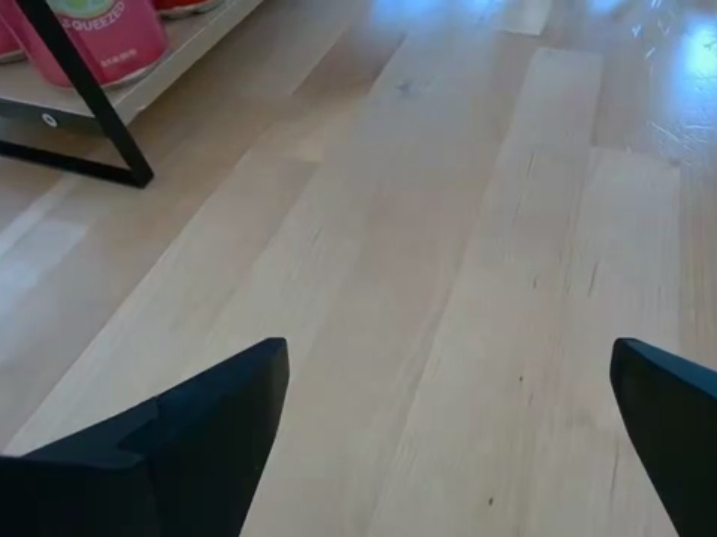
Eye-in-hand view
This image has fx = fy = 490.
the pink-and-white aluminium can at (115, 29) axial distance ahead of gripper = 5.9 in
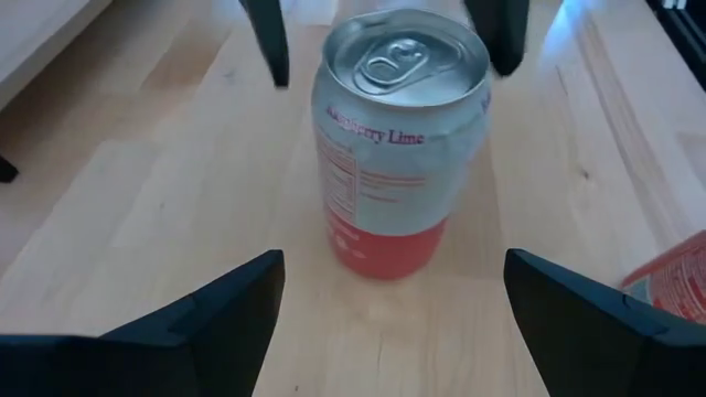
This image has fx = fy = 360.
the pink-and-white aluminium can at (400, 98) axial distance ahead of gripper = 0.7 in
